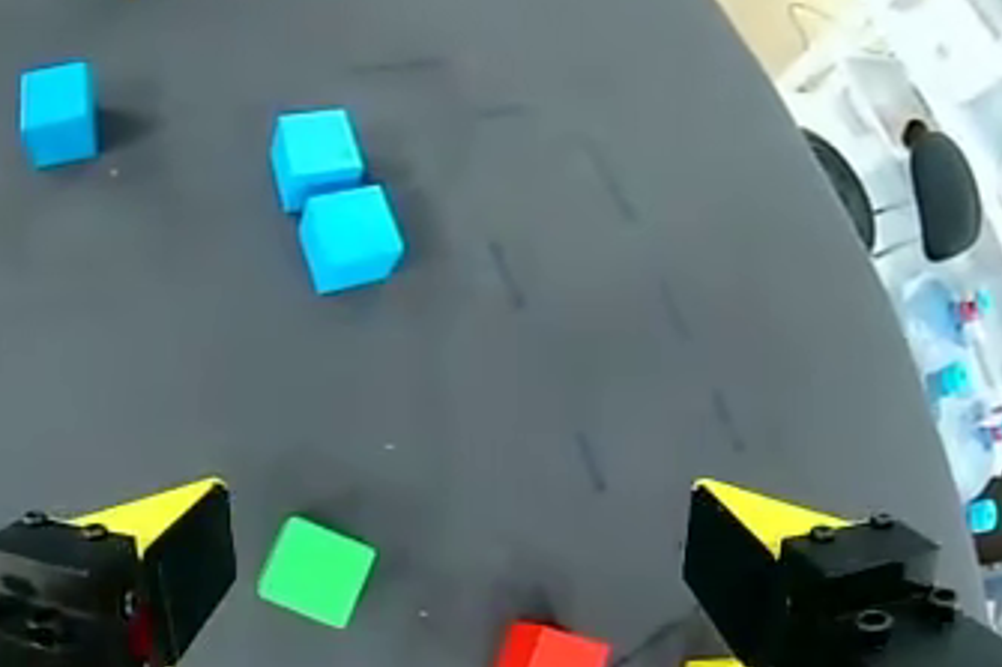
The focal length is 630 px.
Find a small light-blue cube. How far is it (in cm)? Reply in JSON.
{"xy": [315, 142], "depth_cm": 24.3}
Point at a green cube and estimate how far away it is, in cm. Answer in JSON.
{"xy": [315, 575], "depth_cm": 17.8}
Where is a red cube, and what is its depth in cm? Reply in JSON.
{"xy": [545, 665], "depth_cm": 19.0}
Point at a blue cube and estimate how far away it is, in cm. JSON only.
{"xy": [55, 94], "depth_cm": 20.7}
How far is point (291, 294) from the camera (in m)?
0.24
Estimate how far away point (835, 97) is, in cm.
138.3
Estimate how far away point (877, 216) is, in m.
1.15
